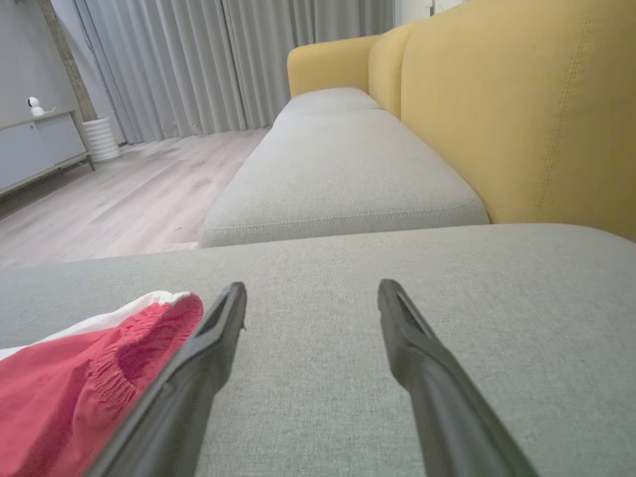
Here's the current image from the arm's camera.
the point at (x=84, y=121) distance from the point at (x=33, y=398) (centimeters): 357.7
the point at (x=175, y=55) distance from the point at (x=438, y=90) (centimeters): 339.0
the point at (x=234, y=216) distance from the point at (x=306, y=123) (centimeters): 77.4
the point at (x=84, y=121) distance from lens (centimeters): 295.9
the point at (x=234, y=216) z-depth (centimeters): 62.7
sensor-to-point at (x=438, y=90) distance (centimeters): 93.2
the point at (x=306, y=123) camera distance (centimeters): 128.1
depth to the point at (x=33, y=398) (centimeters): 20.2
